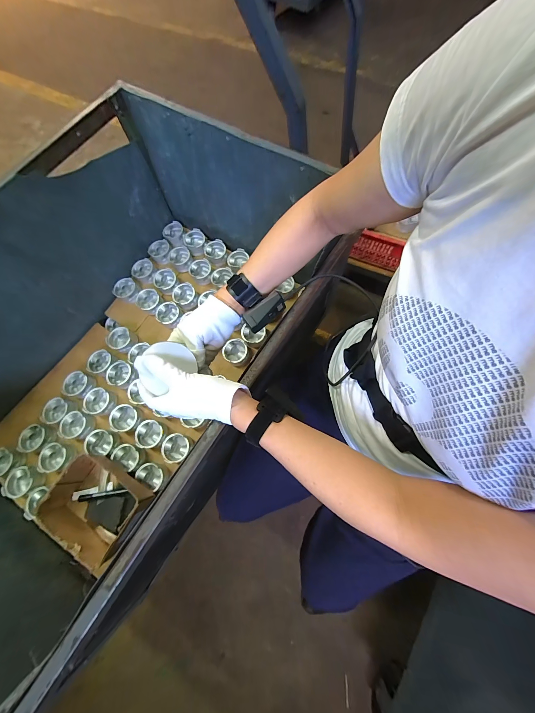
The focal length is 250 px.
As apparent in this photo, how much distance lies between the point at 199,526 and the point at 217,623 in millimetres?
276

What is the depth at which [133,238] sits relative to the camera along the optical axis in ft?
2.98

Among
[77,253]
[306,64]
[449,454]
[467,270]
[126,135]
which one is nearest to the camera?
[467,270]

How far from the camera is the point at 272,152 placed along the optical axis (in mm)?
547

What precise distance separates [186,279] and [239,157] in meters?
0.44

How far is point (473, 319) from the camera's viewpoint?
0.575 ft

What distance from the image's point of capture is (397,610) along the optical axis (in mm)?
835

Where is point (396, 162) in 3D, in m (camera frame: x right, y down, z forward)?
(0.108, -0.162, 0.213)

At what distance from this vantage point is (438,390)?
208mm

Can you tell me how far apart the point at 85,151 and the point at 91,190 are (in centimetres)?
9.4

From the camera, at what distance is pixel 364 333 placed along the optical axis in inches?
16.95

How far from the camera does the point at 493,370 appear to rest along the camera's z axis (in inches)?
6.78

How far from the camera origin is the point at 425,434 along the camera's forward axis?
23.2 centimetres

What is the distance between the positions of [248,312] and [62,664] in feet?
1.62

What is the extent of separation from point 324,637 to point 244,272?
1106mm

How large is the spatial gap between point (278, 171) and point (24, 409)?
1046 mm

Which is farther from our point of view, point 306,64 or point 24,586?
point 306,64

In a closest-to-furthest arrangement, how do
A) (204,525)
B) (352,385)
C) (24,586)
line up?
(352,385) < (24,586) < (204,525)

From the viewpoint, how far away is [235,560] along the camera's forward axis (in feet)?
2.87

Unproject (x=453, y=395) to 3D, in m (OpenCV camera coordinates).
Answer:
(0.144, 0.030, 0.197)

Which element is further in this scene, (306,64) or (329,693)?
(306,64)

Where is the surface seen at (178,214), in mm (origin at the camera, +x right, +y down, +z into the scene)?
(-324, -519, 926)

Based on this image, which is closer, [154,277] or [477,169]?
[477,169]
